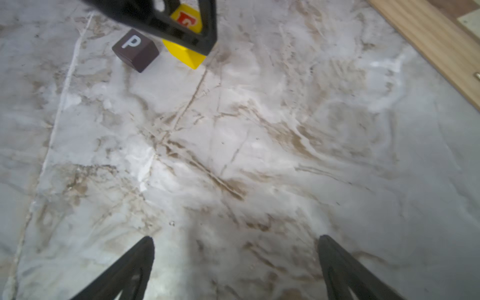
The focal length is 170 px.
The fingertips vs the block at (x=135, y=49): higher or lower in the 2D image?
Lower.
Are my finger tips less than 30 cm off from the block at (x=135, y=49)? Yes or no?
Yes.
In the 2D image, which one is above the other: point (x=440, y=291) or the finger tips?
The finger tips.
